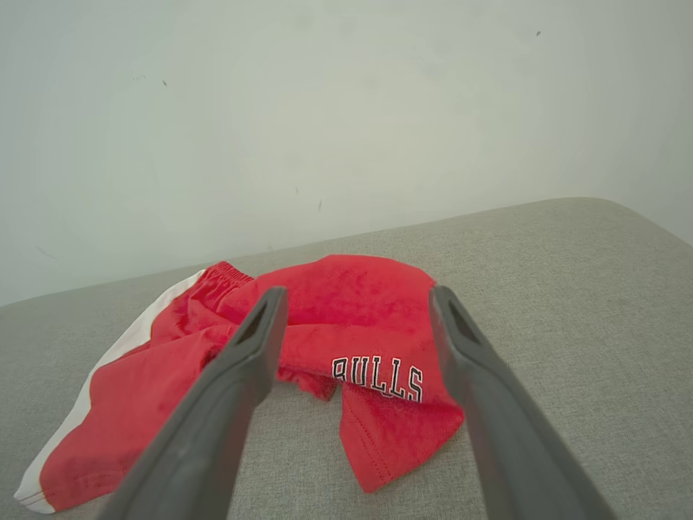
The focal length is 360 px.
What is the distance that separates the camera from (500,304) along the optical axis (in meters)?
0.305

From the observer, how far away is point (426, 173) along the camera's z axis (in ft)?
1.962

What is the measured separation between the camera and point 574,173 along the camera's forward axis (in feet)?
1.917

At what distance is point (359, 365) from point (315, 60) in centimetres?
47.0

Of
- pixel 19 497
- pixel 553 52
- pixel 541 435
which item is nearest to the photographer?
pixel 541 435

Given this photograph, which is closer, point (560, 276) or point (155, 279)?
point (560, 276)

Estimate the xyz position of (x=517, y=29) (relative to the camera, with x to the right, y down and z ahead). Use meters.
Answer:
(0.245, -0.332, 0.484)

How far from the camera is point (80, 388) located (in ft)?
1.091

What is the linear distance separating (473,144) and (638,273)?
13.22 inches

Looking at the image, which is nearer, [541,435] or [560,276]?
[541,435]

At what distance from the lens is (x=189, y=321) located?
34.9 centimetres

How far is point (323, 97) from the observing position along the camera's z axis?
1.791 feet

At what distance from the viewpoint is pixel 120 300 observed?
0.471 m

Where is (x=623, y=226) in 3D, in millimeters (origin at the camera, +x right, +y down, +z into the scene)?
(322, -39, 386)

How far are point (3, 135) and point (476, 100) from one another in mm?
786

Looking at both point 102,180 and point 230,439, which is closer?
point 230,439

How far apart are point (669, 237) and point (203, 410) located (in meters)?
0.482

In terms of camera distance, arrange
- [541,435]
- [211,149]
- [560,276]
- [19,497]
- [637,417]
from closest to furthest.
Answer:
[541,435]
[637,417]
[19,497]
[560,276]
[211,149]

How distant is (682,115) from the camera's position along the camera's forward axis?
1.722ft

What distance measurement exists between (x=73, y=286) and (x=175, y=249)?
25.6 cm

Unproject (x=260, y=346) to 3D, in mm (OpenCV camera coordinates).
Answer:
(-20, 20, 84)

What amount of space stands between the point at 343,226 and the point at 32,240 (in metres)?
0.610

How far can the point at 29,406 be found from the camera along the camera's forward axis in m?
0.329
